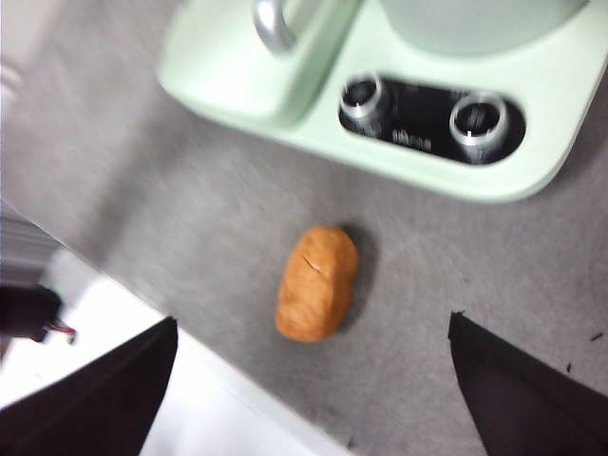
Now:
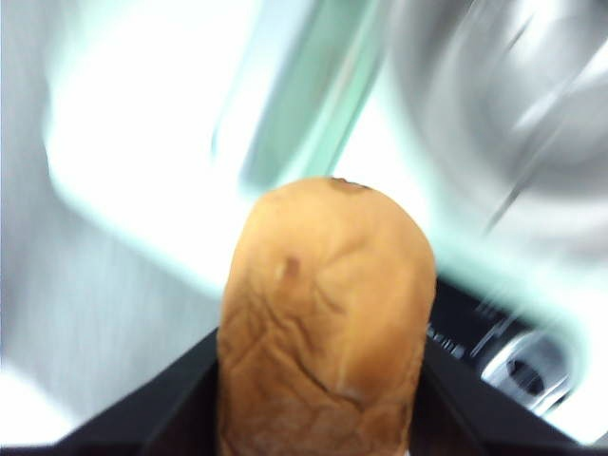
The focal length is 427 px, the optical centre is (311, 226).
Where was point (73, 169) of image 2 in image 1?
[177, 66]
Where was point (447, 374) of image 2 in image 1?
on the gripper
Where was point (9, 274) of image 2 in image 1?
[119, 200]
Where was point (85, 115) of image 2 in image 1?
[188, 31]
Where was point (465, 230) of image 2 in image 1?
[434, 47]
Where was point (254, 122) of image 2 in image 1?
out of view
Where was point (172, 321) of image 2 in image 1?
[233, 209]
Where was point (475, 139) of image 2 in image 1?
out of view
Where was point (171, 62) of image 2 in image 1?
out of view
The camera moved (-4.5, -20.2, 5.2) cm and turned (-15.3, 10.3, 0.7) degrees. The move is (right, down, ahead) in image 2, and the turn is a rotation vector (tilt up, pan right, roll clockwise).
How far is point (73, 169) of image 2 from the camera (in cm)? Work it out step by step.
In image 1: (177, 66)
Lens distortion: small
Without the rotation = (177, 66) rotated by (15.3, -10.3, -0.7) degrees = (52, -102)
Disparity in y = -102 - 169 = -271 px
Pixels from centre = -102 - 226 = -328 px
Depth = (focal length * move down - pixels from centre * move ahead) / disparity = (427 * (-20.2) - (-328) * 5.2) / (-271) = (-8625.4 - (-1705.6)) / (-271) = -6919.8 / (-271) = 25.5 cm
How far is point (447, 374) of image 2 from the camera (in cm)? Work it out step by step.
In image 1: it moves with the camera, so can't triangulate
Depth by eye: about 8.7 cm
